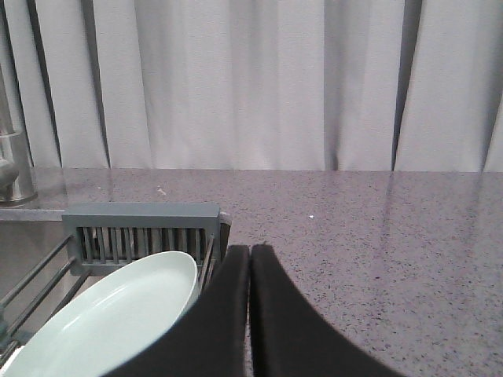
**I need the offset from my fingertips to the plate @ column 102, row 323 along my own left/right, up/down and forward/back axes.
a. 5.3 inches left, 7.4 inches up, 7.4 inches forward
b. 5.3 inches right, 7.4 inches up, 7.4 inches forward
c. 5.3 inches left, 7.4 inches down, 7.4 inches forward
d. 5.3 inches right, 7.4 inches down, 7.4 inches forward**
c. 5.3 inches left, 7.4 inches down, 7.4 inches forward

